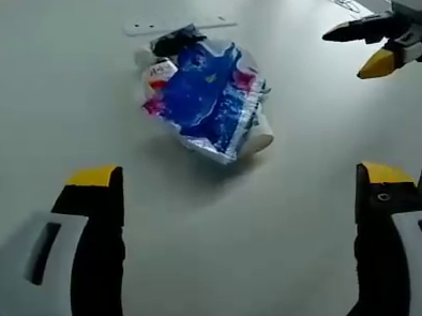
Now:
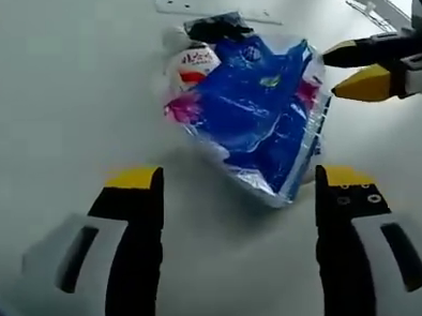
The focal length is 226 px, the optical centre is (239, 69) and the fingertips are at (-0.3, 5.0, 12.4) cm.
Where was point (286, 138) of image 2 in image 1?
[227, 116]
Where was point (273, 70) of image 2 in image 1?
[213, 69]
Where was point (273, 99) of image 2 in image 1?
[213, 90]
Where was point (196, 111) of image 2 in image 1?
[163, 107]
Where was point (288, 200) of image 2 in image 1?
[233, 158]
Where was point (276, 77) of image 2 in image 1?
[214, 74]
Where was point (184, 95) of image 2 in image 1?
[154, 97]
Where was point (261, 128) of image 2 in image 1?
[206, 111]
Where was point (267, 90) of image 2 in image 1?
[208, 85]
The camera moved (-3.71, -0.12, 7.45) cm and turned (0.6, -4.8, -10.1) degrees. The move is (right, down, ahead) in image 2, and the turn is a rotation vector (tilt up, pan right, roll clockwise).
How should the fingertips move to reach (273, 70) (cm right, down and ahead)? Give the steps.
In image 1: (213, 69)
Lens distortion: small
Corrected for the turn = (213, 69) rotated by (-0.6, 4.8, 10.1) degrees = (232, 68)
Disparity in x = 232 - 273 = -41 px
Pixels from centre = 232 - 239 = -7 px
Depth = (focal length * move right - pixels from centre * move ahead) / disparity = (226 * (-3.71) - (-7) * 7.45) / (-41) = (-838.46 - (-52.15)) / (-41) = -786.31 / (-41) = 19.2 cm
Right of the camera = (x - centre x) * depth / focal length = (273 - 239) * 19.2 / 226 = 2.9 cm
Down from the camera = (y - centre y) * depth / focal length = (70 - 69) * 19.2 / 226 = 0.1 cm
Offset = (right, down, depth) - fingertips = (2.9, 0.1, 19.2) - (-0.3, 5.0, 12.4) = (3.2, -4.9, 6.8) cm
If I closed now, would that point be between the fingertips? no
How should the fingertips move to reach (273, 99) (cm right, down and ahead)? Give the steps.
In image 1: (213, 90)
Lens distortion: small
Corrected for the turn = (213, 90) rotated by (-0.6, 4.8, 10.1) degrees = (228, 89)
Disparity in x = 228 - 273 = -45 px
Pixels from centre = 228 - 239 = -11 px
Depth = (focal length * move right - pixels from centre * move ahead) / disparity = (226 * (-3.71) - (-11) * 7.45) / (-45) = (-838.46 - (-81.95)) / (-45) = -756.51 / (-45) = 16.8 cm
Right of the camera = (x - centre x) * depth / focal length = (273 - 239) * 16.8 / 226 = 2.5 cm
Down from the camera = (y - centre y) * depth / focal length = (99 - 69) * 16.8 / 226 = 2.2 cm
Offset = (right, down, depth) - fingertips = (2.5, 2.2, 16.8) - (-0.3, 5.0, 12.4) = (2.8, -2.8, 4.4) cm
If I closed now, would that point be between the fingertips? no
